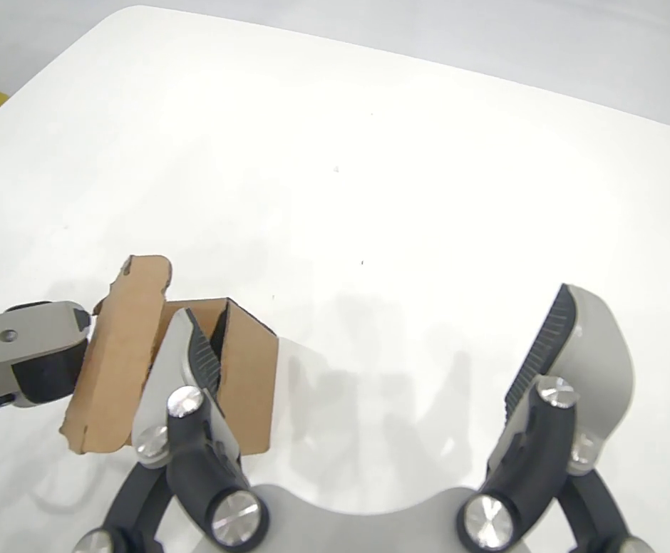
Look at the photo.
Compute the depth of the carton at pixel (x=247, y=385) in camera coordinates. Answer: approximately 20.6 centimeters
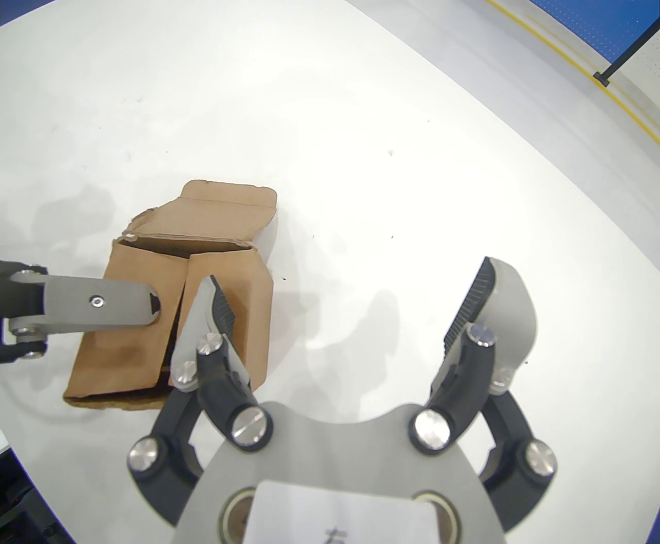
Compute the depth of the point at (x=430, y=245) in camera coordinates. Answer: approximately 25.1 centimeters
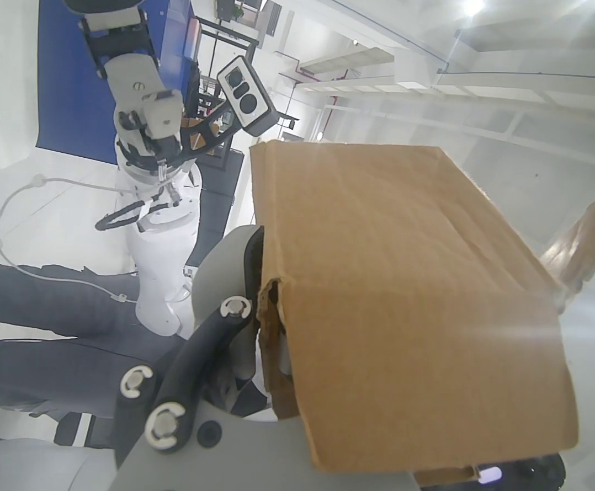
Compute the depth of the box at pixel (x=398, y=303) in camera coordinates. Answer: approximately 7.2 centimeters
